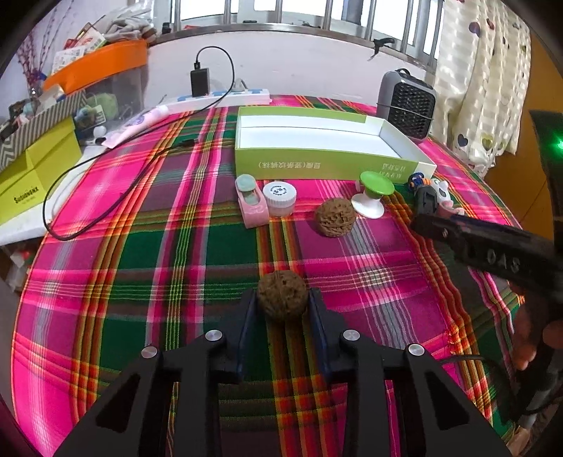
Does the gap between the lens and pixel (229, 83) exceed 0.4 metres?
Yes
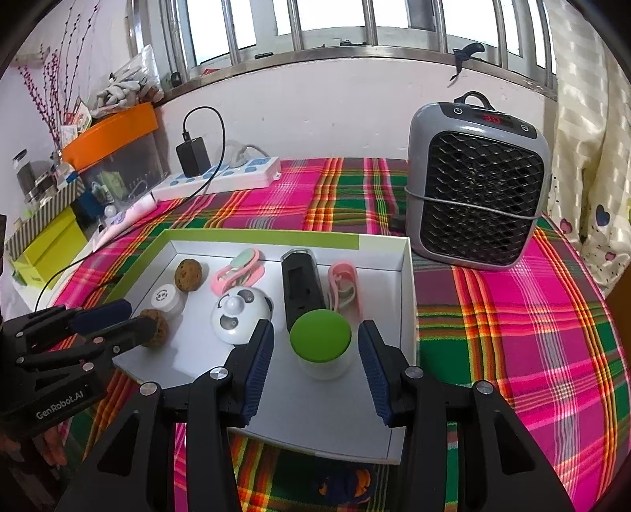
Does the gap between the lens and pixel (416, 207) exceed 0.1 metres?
Yes
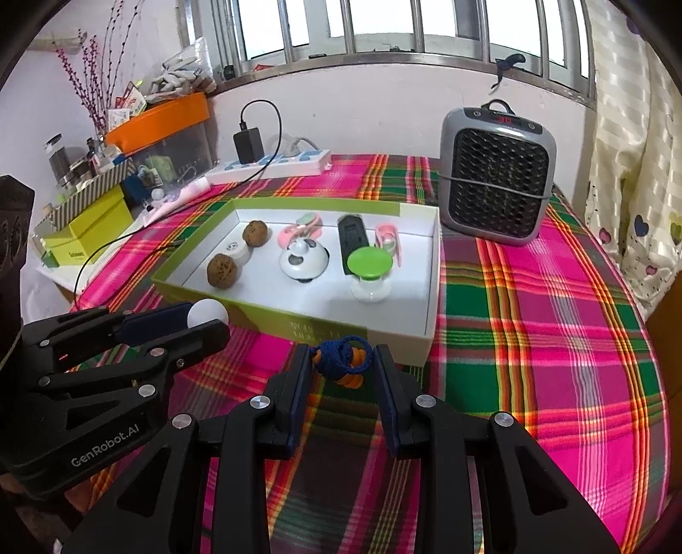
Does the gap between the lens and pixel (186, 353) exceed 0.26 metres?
No
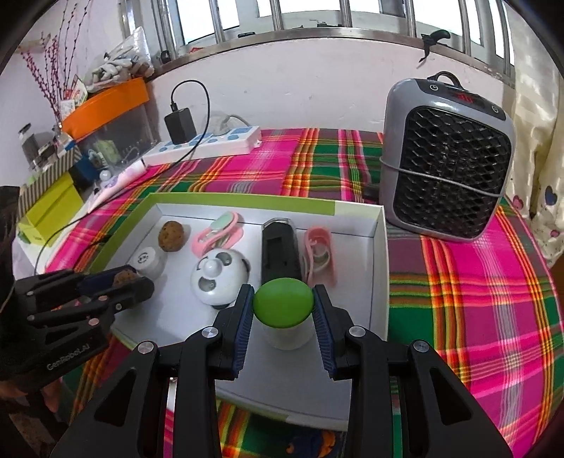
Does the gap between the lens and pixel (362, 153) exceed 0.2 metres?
Yes
